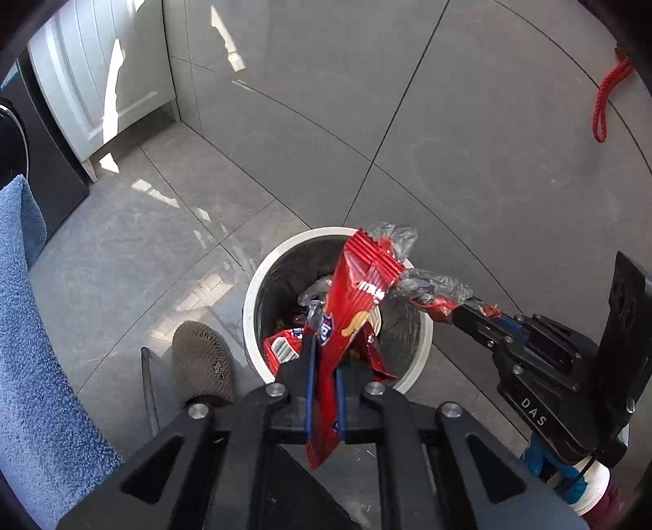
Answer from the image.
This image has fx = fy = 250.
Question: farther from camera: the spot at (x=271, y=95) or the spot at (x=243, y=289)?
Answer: The spot at (x=243, y=289).

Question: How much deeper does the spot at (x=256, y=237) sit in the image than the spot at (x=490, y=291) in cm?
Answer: Approximately 27.3 cm.

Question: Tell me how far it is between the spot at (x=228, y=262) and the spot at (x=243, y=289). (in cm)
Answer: Approximately 7.9 cm.

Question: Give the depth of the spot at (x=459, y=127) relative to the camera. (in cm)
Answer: Approximately 21.6 cm.

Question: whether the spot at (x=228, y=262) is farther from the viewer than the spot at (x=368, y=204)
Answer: Yes.

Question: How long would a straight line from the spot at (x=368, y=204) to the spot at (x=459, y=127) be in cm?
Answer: Approximately 22.8 cm.

